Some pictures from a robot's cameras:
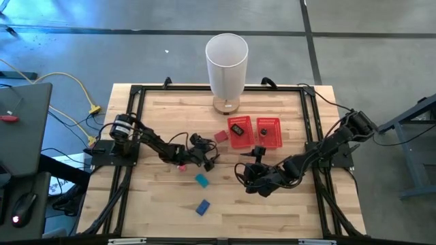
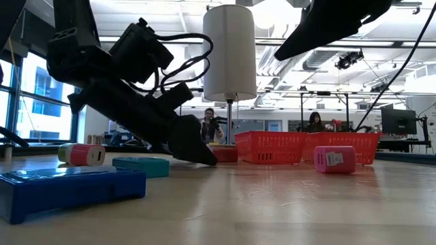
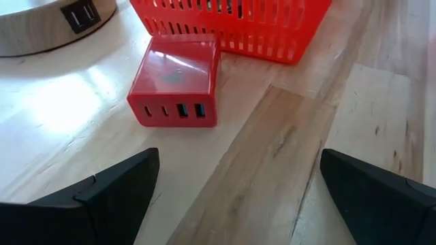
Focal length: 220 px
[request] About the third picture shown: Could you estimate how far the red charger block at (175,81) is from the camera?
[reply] 108 mm
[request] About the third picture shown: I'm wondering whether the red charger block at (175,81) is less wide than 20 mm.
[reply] No
